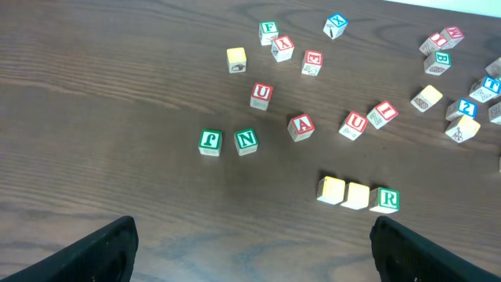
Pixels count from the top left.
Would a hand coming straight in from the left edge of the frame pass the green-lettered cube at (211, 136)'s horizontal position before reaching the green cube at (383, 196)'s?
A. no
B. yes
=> B
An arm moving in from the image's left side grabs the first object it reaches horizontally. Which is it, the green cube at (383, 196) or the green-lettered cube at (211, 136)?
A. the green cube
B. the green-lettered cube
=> B
